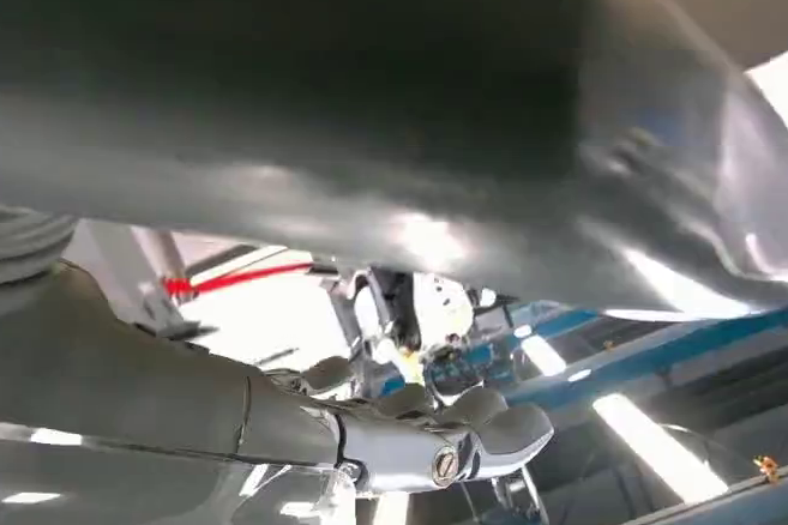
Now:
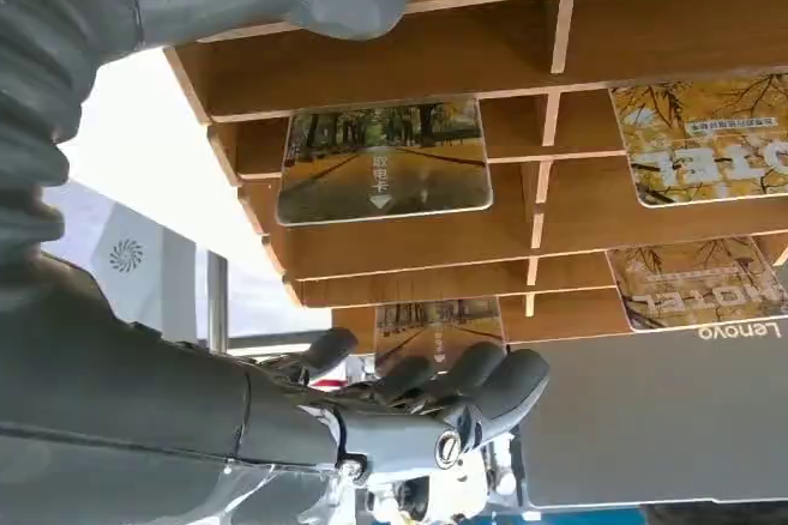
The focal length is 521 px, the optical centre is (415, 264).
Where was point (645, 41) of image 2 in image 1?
out of view
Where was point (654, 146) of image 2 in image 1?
out of view
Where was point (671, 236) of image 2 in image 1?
out of view
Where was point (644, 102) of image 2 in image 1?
out of view
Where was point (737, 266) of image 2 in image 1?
out of view
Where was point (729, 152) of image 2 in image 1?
out of view
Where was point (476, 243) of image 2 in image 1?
out of view
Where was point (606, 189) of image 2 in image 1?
out of view
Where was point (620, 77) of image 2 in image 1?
out of view
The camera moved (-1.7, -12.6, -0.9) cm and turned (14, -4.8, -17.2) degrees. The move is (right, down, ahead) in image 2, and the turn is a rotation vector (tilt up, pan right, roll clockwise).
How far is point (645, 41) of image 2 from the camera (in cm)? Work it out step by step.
Match in image 1: out of view, so can't triangulate
Depth ≈ 14.7 cm
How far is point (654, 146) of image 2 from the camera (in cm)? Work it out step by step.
Match in image 1: out of view, so can't triangulate
Depth ≈ 13.7 cm
